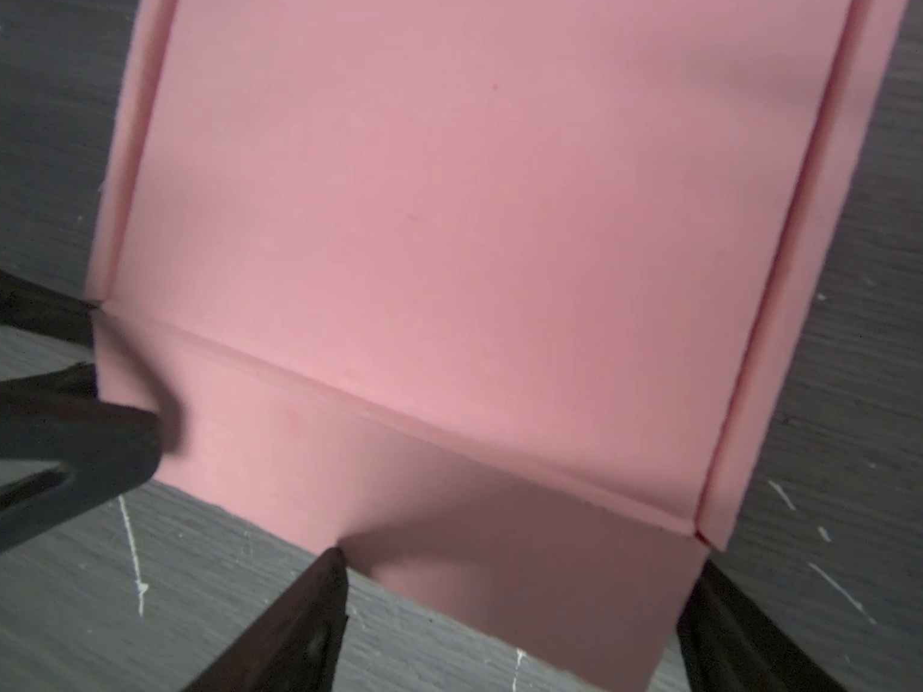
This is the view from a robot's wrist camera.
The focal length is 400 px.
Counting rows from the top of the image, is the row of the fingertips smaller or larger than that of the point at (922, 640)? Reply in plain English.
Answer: The row number is smaller for the fingertips.
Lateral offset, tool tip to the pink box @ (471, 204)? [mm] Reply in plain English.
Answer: From here, 7 millimetres left.
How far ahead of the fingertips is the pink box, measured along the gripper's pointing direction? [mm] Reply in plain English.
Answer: About 22 millimetres, forward only.
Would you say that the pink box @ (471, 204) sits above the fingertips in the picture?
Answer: Yes.
